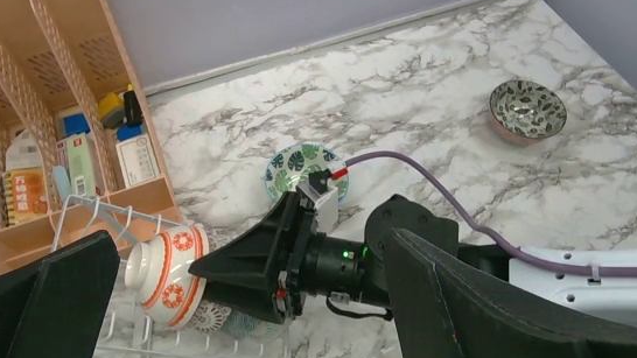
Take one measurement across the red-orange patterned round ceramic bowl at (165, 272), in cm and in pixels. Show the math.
Real span ~ 9.9 cm
Opposite edges: (161, 326), (170, 228)
Apparent span = sqrt((170 - 161)**2 + (326 - 228)**2) = 98 px
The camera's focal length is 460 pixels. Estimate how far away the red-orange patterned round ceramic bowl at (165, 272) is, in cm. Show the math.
Distance = focal length * real span / apparent span = 460 * 9.9 / 98 = 46.5 cm
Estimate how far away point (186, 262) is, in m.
0.456
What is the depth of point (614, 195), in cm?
69.9
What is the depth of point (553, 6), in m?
0.962
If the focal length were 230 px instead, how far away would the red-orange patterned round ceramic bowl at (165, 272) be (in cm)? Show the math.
Distance = focal length * real span / apparent span = 230 * 9.9 / 98 = 23.2 cm
